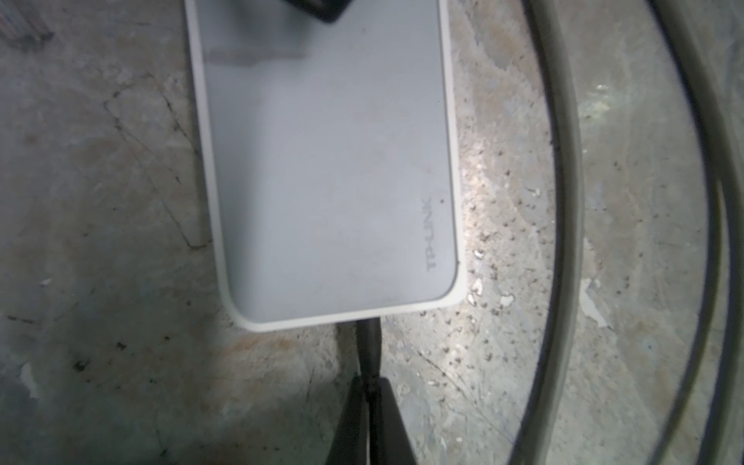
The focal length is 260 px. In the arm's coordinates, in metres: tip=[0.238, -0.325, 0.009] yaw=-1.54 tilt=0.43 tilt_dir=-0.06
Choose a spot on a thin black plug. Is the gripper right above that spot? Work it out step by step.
Thin black plug: at (366, 341)
Where the gripper would land: (363, 384)
Offset right in the picture ≈ 0.001 m
Offset up in the picture ≈ 0.018 m
Picture right, in the arm's axes = (cos(yaw), sin(yaw)) = (cos(-1.54), sin(-1.54)) = (0.031, -1.000)
Picture up, in the arm's axes = (-sin(yaw), cos(yaw)) = (1.000, 0.031)
Move = offset right × picture right + offset up × picture up = 0.001 × (0.031, -1.000) + 0.018 × (1.000, 0.031) = (0.018, 0.000) m
Goal = tip + move = (0.238, -0.325) + (0.018, 0.000) = (0.256, -0.325) m
Length of the move = √(0.018² + 0.000²) = 0.018 m
Lined up (within 0.02 m)? 0.018 < 0.02, so yes
